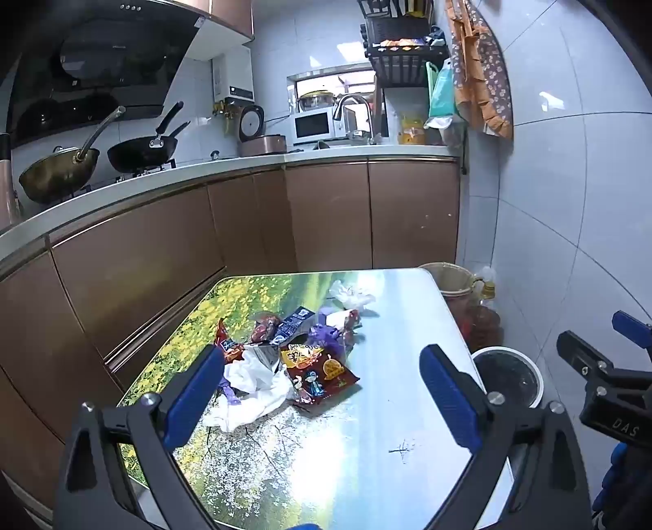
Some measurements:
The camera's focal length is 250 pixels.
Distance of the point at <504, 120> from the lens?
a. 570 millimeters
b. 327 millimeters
a. 570 millimeters

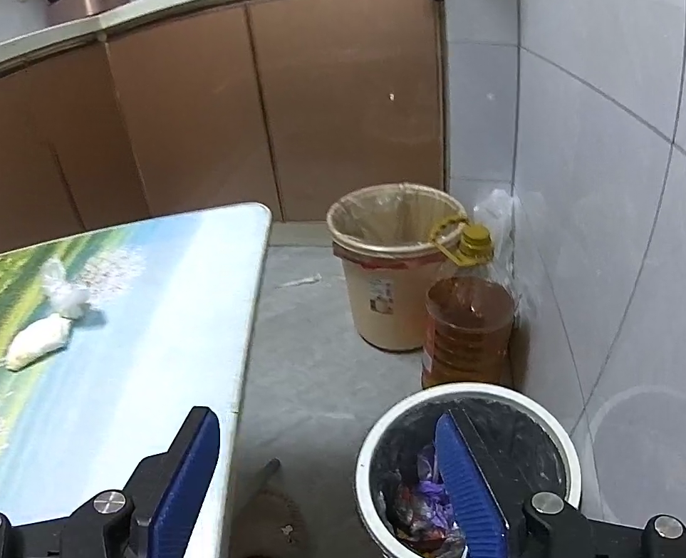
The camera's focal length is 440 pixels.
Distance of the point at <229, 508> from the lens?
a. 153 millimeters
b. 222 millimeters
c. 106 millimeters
b. 222 millimeters

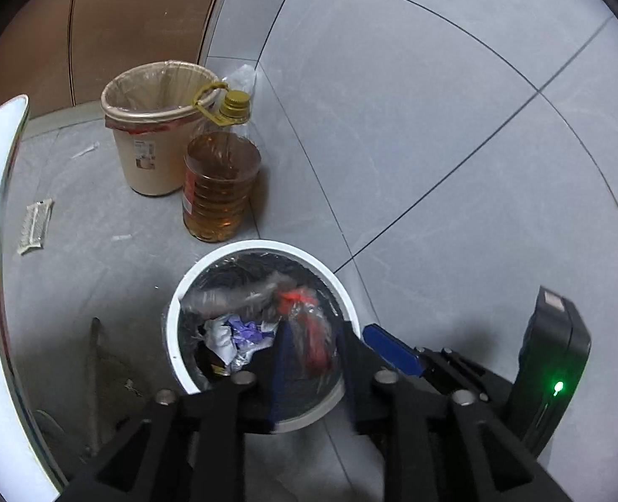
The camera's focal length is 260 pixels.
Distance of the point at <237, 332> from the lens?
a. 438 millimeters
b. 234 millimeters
a. 438 millimeters

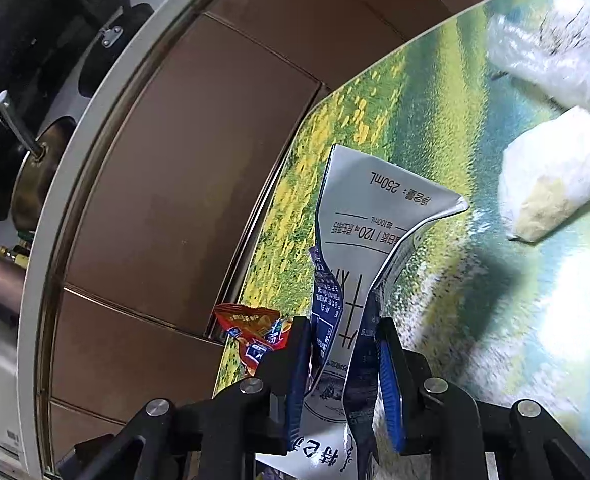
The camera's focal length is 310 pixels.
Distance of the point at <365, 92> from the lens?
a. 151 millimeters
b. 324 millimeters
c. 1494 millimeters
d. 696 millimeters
b. 324 millimeters

